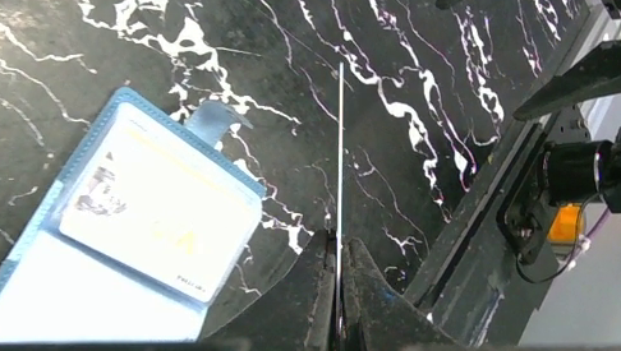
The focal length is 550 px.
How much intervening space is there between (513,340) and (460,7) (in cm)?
31.2

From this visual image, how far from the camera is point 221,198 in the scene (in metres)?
0.302

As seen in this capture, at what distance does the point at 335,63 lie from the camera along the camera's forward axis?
38.9 centimetres

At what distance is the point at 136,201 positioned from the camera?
274 mm

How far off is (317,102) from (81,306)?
0.194 m

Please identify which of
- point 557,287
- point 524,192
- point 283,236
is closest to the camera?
point 283,236

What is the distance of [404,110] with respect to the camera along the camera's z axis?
1.413 ft

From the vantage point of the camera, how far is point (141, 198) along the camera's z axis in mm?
275

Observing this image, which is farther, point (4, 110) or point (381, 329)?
point (4, 110)

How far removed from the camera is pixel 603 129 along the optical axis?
65.3cm

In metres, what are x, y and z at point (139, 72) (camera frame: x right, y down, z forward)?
(-0.091, -0.055, 0.302)

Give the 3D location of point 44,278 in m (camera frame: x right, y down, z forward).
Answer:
(-0.118, 0.046, 0.253)

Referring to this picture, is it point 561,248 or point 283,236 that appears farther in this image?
point 561,248

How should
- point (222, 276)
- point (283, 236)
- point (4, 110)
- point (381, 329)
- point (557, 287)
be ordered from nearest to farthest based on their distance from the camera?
1. point (381, 329)
2. point (4, 110)
3. point (222, 276)
4. point (283, 236)
5. point (557, 287)

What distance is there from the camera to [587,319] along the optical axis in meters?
0.605

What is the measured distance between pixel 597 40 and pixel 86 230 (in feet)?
2.104

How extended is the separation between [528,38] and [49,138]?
469 mm

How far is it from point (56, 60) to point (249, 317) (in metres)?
0.233

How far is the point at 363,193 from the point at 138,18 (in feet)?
0.621

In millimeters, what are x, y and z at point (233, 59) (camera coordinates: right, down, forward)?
(-46, -70, 338)

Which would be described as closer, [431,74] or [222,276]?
[222,276]

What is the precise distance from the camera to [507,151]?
521 millimetres

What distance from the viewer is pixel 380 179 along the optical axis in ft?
1.346
